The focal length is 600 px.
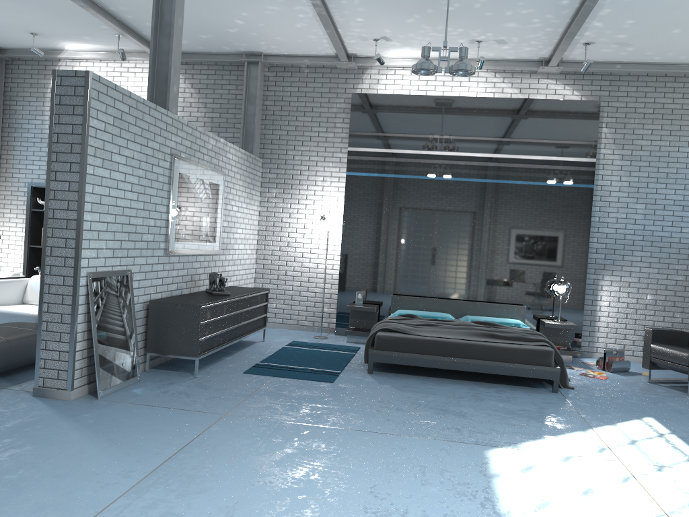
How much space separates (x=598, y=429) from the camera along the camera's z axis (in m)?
4.76

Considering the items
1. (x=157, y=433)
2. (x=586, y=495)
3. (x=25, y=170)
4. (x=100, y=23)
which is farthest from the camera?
(x=25, y=170)

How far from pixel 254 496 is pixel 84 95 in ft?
10.5

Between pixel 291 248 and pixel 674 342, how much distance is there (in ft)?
16.8

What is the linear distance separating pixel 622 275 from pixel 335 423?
5.48 meters

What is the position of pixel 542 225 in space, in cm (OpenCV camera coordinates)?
(272, -46, 818)

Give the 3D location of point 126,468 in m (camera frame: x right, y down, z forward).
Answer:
(-1.22, 1.17, 3.33)

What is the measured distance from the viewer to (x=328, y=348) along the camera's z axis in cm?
748

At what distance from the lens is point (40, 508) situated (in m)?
2.80

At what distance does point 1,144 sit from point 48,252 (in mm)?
6256

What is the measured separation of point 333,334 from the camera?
875 centimetres

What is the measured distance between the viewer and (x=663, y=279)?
8.09m

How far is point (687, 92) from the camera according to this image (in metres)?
8.01

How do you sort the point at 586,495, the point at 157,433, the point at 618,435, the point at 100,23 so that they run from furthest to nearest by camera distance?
the point at 100,23, the point at 618,435, the point at 157,433, the point at 586,495

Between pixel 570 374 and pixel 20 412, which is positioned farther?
pixel 570 374

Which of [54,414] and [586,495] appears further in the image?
[54,414]

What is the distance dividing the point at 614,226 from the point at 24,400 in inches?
287

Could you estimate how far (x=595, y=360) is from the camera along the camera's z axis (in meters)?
8.06

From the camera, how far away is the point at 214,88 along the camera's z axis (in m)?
9.02

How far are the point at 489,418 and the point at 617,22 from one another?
469cm

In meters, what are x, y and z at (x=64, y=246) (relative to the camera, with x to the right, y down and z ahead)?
(-2.13, -0.09, 4.54)

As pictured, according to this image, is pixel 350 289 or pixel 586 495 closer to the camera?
pixel 586 495

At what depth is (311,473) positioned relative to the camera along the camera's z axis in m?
3.45
